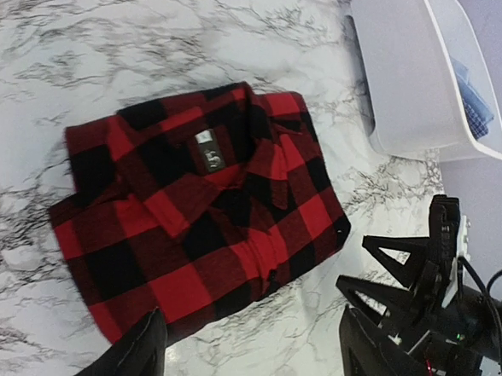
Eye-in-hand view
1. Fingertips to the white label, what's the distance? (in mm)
Approx. 184 mm.
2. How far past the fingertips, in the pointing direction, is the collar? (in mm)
Approx. 133 mm.
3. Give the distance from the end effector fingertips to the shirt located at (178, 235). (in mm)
Approx. 141 mm.
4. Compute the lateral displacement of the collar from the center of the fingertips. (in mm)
Left: 59 mm.
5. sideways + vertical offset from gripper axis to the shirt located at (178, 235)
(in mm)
Left: 59 mm, down: 47 mm.
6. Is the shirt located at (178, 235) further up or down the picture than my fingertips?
Up.
